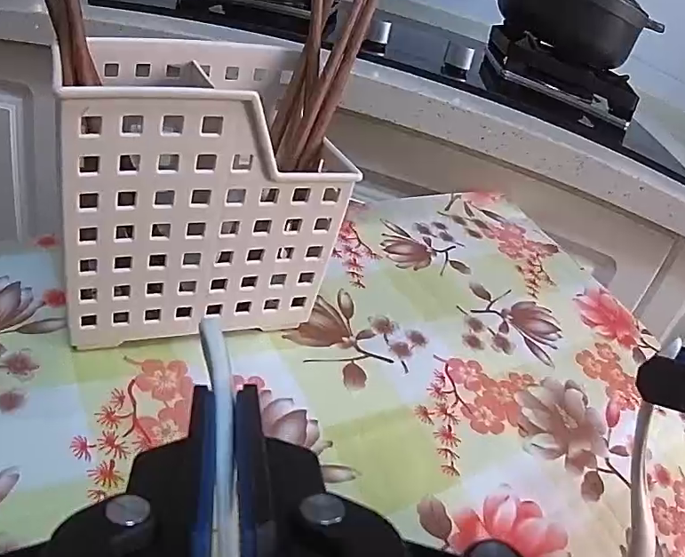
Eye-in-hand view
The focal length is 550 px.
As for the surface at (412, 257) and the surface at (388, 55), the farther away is the surface at (388, 55).
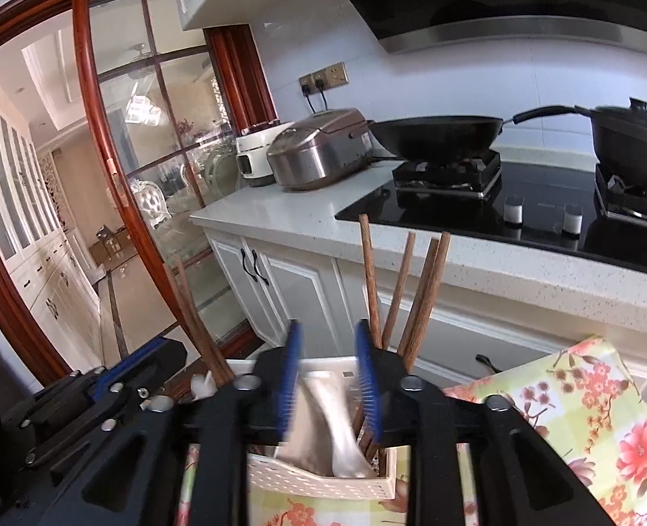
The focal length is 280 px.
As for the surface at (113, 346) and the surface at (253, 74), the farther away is the surface at (113, 346).
